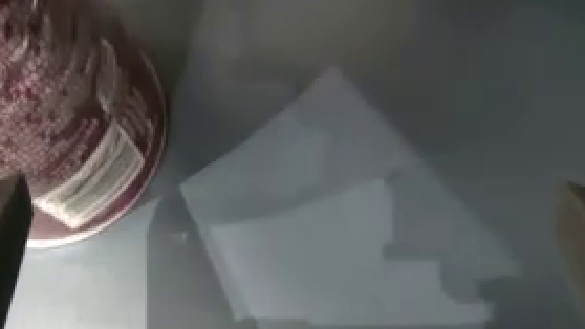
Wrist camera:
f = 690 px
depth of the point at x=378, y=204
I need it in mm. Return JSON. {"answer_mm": 200}
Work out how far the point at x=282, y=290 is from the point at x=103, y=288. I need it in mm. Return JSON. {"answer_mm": 51}
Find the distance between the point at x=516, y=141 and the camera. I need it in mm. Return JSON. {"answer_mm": 207}
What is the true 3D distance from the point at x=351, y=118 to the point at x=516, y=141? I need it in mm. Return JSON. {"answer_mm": 49}
